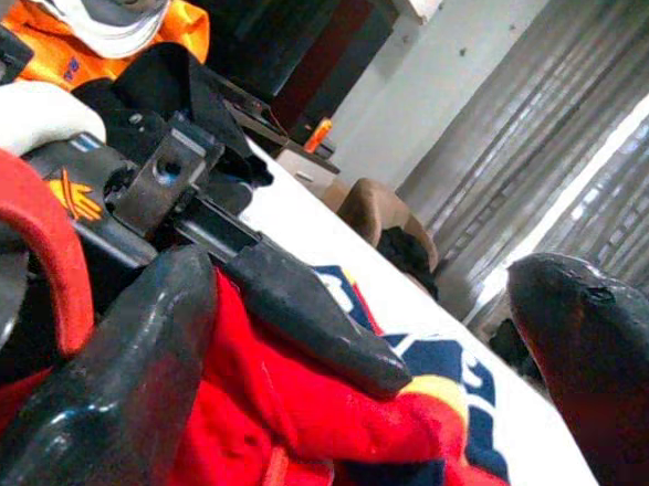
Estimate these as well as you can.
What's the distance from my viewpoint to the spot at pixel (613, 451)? roughly 3 inches
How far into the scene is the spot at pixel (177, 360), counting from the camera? roughly 3 inches
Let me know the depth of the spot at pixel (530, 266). roughly 4 inches
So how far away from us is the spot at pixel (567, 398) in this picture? roughly 3 inches
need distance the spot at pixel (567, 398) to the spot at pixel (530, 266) roughly 1 inch
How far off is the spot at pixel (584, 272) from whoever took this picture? roughly 3 inches
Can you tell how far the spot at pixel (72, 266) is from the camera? roughly 3 inches
